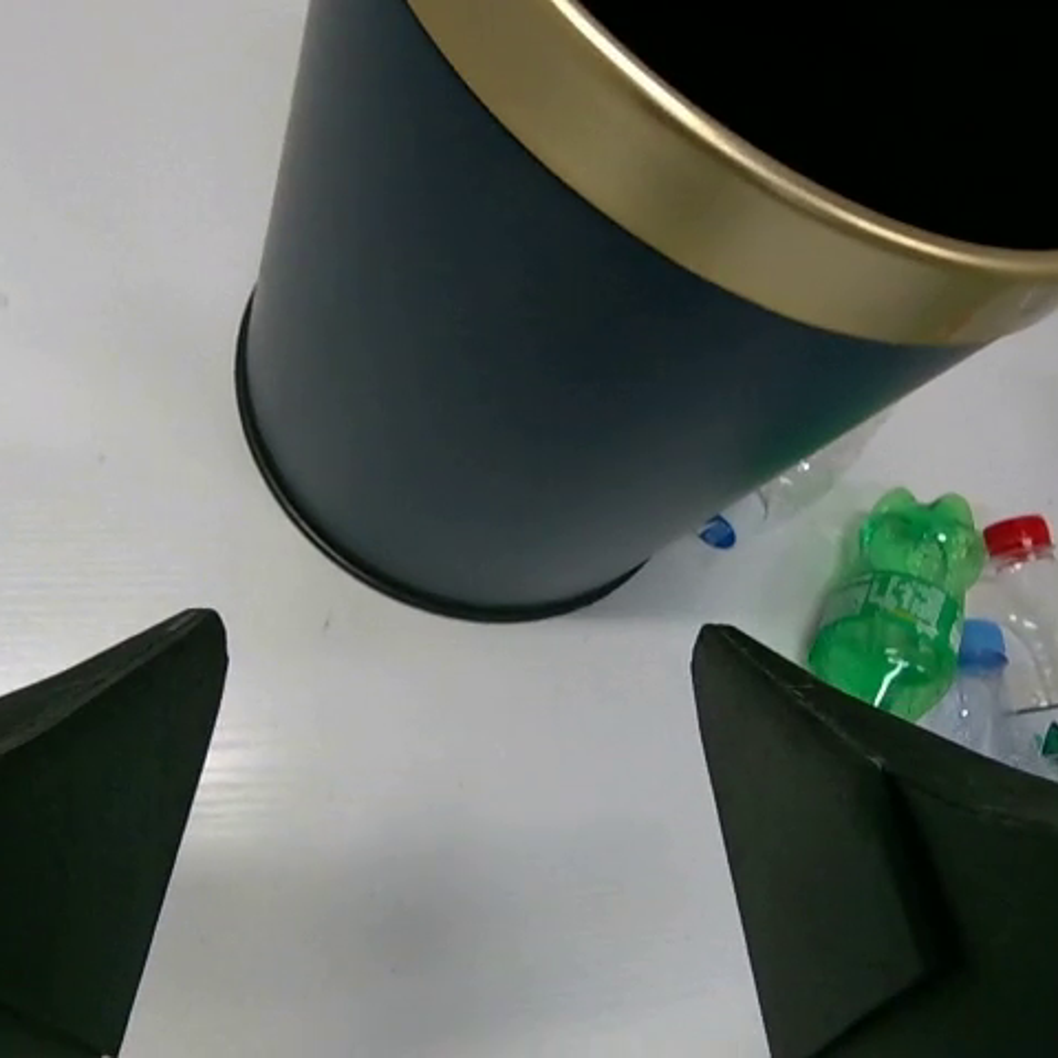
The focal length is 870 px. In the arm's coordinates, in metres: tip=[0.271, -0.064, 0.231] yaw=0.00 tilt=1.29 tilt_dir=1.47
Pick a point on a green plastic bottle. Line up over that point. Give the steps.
Green plastic bottle: pixel (893, 611)
Spot straight below the gripper: (287, 775)
Offset right in the image ≈ 0.262 m
Offset up in the image ≈ 0.081 m
Image right, in the arm's axes = (cos(yaw), sin(yaw)) = (cos(0.00), sin(0.00)) = (1.000, 0.000)
Image up, in the arm's axes = (-sin(yaw), cos(yaw)) = (0.000, 1.000)
Move = offset right * image right + offset up * image up = 0.262 * (1.000, 0.000) + 0.081 * (0.000, 1.000) = (0.262, 0.081) m
Goal = tip + move = (0.271, -0.064) + (0.262, 0.081) = (0.533, 0.017) m
Length of the move = sqrt(0.262^2 + 0.081^2) = 0.274 m
Lined up to begin with (within 0.02 m)? 0.274 >= 0.02, so no
